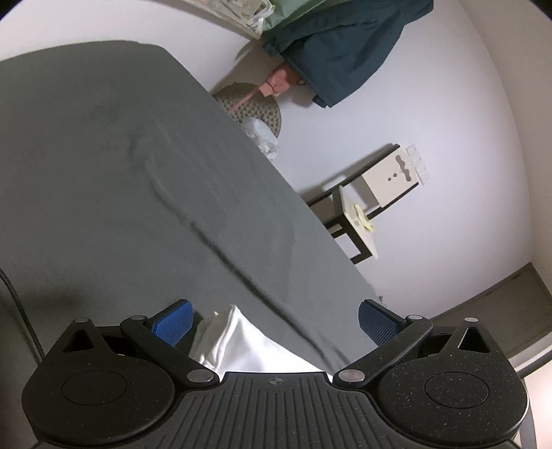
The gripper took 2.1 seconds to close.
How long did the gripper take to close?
The gripper took 2.1 seconds to close.

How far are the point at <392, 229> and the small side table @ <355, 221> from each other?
about 25 inches

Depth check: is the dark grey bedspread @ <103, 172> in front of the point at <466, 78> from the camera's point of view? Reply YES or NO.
YES

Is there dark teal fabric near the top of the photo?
Yes, there is dark teal fabric near the top.

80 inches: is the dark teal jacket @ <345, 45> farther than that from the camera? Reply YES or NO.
NO

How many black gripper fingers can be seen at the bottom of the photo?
There are two black gripper fingers.

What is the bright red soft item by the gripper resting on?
The soft item by the gripper is white, not bright red, and it is resting on a dark grey surface.

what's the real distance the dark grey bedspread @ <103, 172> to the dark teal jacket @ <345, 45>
about 47 inches

